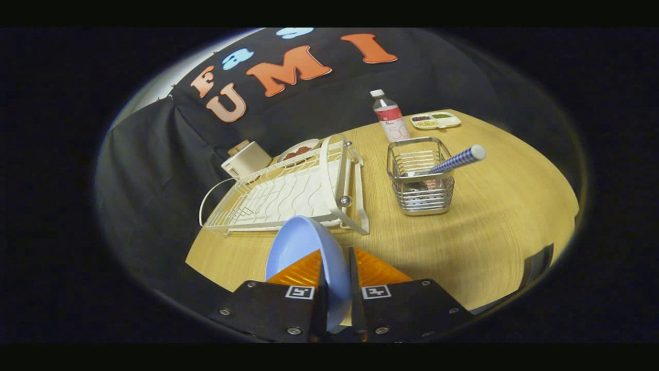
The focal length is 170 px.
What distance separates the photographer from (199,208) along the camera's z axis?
0.82 meters

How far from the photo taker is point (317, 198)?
1.293ft

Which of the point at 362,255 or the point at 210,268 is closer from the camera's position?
the point at 362,255

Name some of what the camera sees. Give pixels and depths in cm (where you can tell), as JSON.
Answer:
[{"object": "light blue plate", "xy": [304, 247]}, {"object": "white wire dish rack", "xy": [289, 193]}, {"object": "metal wire basket", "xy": [421, 180]}, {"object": "wooden table", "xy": [494, 227]}, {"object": "white divided snack tray", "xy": [435, 120], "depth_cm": 44.4}, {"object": "water bottle", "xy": [389, 117]}]

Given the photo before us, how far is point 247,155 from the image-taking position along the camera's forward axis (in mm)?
632

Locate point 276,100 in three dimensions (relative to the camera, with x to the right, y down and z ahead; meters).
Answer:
(-0.271, -0.498, 0.650)

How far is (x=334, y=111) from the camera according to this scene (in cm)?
67.8

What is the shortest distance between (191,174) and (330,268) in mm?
1144

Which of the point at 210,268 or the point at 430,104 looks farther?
the point at 430,104

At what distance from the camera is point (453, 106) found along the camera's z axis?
21.56 inches

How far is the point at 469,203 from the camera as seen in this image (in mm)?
222

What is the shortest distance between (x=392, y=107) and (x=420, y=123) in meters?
0.19

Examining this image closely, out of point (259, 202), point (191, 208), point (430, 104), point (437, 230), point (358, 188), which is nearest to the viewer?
point (437, 230)

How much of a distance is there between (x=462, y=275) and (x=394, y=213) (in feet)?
0.57

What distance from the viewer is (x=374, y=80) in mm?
539

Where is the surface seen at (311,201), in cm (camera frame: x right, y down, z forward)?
(-5.5, 2.4, 39.6)

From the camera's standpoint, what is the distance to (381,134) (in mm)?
525

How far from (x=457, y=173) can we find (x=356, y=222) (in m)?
0.24
